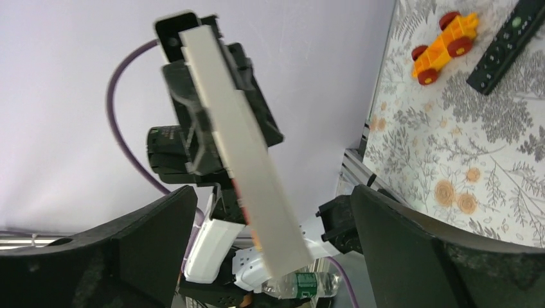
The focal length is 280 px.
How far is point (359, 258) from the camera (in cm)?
64.7
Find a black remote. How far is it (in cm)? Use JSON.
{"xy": [521, 25], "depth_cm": 29.6}
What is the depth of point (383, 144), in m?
0.58
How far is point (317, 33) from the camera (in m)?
0.64
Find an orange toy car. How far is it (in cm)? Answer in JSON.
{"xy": [451, 46], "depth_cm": 37.0}
